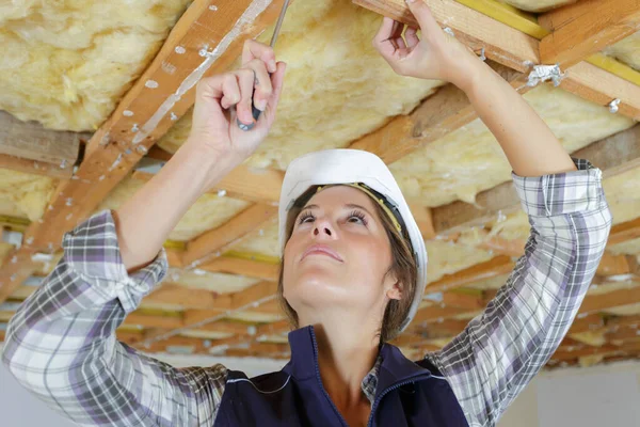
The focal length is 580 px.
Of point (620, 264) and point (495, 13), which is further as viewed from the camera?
point (620, 264)

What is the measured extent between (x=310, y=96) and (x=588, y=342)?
460 cm

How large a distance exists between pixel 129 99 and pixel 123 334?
172 inches

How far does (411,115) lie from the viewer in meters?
1.92

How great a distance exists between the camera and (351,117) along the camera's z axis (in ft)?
6.48

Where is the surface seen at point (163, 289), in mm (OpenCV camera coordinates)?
(-1094, 534, 4035)

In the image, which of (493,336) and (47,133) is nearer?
(493,336)

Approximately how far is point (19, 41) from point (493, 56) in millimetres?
1258

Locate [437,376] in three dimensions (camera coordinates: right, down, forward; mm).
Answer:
(233, 322, 1140)

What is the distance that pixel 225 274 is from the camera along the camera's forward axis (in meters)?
3.86

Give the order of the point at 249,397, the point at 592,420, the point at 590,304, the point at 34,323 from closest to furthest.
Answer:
the point at 34,323 → the point at 249,397 → the point at 590,304 → the point at 592,420

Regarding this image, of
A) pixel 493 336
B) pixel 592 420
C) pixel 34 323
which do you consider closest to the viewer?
pixel 34 323

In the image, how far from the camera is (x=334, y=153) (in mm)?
1377

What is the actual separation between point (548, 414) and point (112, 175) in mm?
6172

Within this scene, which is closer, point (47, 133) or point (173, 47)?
point (173, 47)

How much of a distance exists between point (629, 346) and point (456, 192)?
4313 millimetres

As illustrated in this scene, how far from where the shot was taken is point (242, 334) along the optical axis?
5.54m

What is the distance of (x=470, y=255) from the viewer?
11.3 ft

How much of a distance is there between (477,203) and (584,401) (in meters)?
4.78

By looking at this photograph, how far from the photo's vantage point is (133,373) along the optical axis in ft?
2.93

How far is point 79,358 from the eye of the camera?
0.79 m

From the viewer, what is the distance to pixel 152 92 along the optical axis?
162 centimetres

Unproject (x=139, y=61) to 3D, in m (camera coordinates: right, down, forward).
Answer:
(-0.51, -0.43, 1.62)
